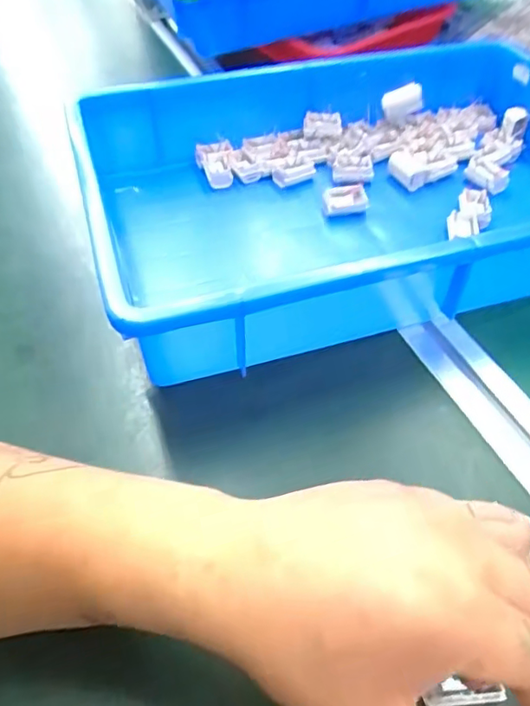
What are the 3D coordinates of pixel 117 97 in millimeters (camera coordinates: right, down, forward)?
(-122, -211, 464)

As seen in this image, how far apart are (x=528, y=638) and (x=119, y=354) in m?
0.304

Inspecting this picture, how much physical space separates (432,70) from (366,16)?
164 millimetres

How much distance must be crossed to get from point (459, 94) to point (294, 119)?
6.79 inches

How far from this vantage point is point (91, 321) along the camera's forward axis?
42.0cm

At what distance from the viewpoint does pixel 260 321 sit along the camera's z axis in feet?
1.045

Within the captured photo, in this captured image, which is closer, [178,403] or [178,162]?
[178,403]

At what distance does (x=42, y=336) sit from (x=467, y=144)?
1.373 feet

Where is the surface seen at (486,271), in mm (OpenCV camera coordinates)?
(141, -52, 358)

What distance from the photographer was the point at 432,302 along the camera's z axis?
370 millimetres

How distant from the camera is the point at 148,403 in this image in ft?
1.235

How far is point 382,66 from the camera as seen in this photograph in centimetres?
52.8

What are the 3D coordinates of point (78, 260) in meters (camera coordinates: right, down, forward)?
(-0.153, -0.076, 0.462)

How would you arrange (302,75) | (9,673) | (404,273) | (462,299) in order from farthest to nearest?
(302,75), (462,299), (404,273), (9,673)

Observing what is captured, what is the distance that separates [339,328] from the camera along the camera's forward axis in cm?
36.0

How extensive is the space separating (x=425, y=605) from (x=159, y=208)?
0.412 meters

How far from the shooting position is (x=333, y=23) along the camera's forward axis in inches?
25.64

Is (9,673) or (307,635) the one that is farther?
(9,673)

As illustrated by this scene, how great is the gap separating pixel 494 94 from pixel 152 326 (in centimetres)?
46.8

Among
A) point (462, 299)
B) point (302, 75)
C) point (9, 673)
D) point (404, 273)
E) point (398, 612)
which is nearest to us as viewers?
point (398, 612)

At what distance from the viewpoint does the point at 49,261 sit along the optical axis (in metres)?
0.472

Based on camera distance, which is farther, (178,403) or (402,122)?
(402,122)

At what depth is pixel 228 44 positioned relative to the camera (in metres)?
0.653
